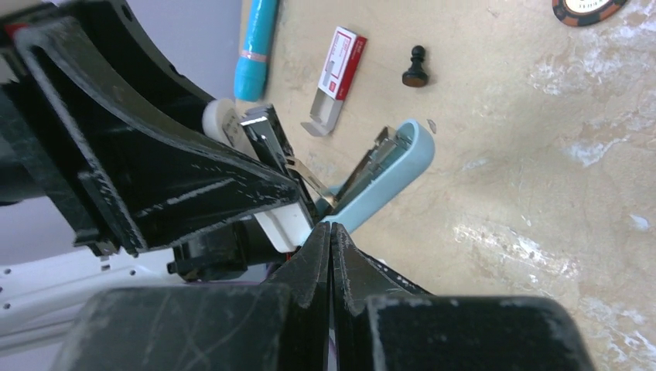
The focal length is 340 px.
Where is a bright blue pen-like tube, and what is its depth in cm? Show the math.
Location: (251, 65)
Endpoints: (243, 47), (269, 51)
Apparent size = sqrt((269 - 243)^2 + (51 - 47)^2) = 26 px
Physical size ≈ 3.7 cm
Depth = focal length * physical size / apparent size = 340 * 3.7 / 26 = 48.4 cm
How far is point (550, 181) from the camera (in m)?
0.214
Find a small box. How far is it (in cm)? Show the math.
Location: (347, 45)
Endpoints: (315, 135), (352, 32)
Apparent size = sqrt((352 - 315)^2 + (135 - 32)^2) = 109 px
Physical size ≈ 11.7 cm
Depth = focal length * physical size / apparent size = 340 * 11.7 / 109 = 36.5 cm
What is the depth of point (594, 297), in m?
0.198
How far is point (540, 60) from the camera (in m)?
0.215
